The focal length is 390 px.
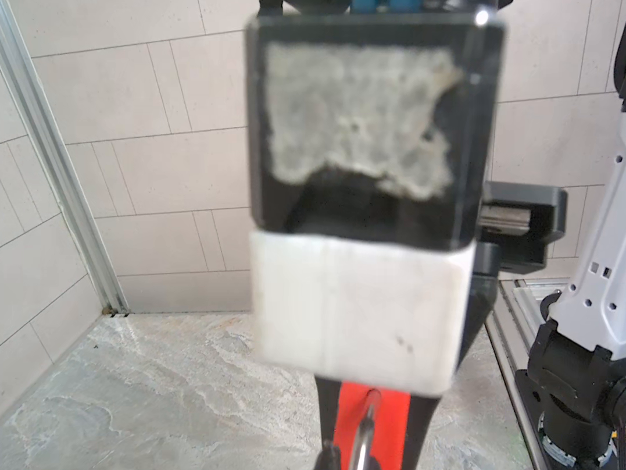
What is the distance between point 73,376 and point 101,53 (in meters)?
0.488

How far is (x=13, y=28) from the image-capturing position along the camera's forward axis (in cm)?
65.5

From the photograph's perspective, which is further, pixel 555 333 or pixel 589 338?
pixel 555 333

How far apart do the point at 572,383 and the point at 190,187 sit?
0.634m

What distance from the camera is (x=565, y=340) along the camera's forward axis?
351mm

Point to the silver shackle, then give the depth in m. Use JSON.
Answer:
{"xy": [361, 448], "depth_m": 0.089}

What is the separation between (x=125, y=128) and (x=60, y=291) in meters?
0.301

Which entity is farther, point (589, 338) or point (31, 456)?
point (31, 456)

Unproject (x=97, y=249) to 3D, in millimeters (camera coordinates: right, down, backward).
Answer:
(-418, 27, -798)

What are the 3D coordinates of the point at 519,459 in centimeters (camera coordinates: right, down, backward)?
(23.3, 23.5, -41.6)

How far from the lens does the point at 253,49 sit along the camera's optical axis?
4.8cm

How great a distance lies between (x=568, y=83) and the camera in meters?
0.557

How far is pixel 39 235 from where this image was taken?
2.324 feet

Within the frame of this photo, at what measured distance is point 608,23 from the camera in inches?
20.48

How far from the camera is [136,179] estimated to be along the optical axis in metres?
0.737

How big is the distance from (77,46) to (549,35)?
2.365 ft

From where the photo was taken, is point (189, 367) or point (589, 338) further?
point (189, 367)

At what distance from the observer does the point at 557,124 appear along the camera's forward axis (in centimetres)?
58.2
